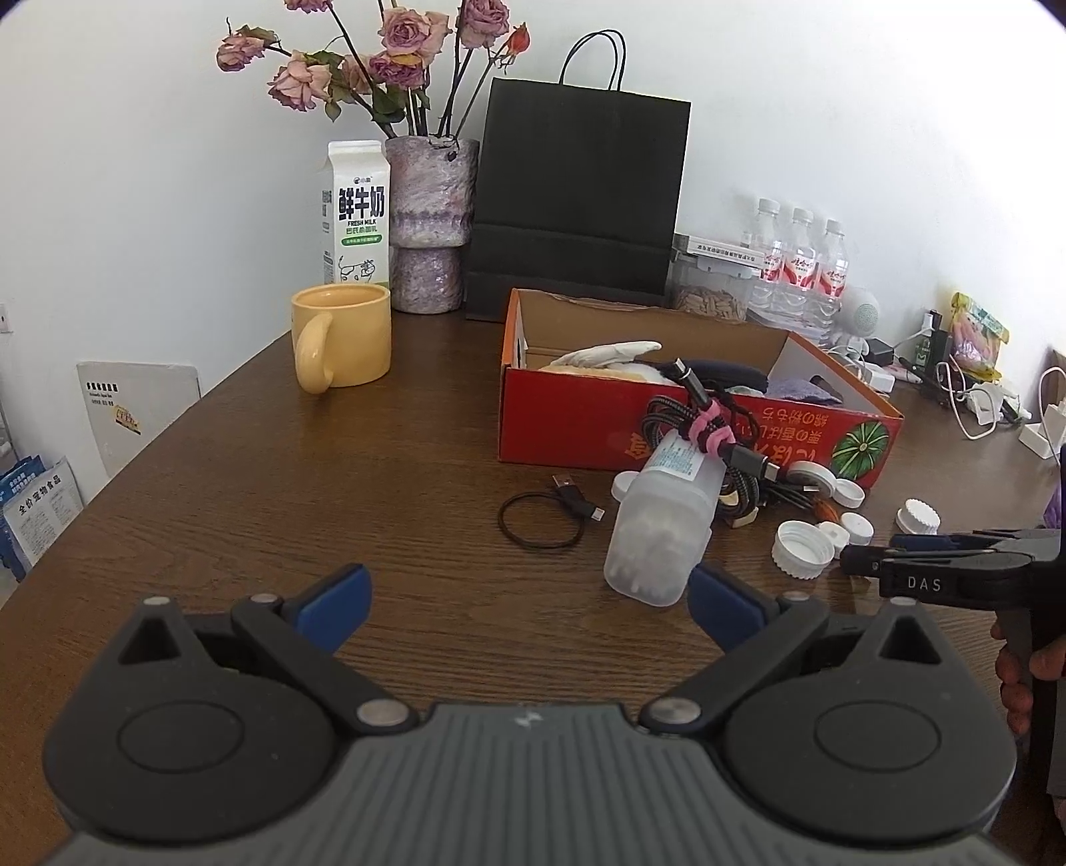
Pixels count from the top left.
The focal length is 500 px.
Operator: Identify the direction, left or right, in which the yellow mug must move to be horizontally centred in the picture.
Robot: right
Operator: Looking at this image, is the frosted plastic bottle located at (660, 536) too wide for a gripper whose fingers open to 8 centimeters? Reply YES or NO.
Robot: NO
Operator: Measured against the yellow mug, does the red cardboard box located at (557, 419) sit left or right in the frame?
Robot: right
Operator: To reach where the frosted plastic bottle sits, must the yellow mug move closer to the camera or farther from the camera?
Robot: closer
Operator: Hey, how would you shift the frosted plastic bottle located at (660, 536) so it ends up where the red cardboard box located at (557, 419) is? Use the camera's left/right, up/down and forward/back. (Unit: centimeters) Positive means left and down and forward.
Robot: [4.2, -5.9, 10.5]
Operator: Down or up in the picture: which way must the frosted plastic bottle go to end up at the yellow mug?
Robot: up
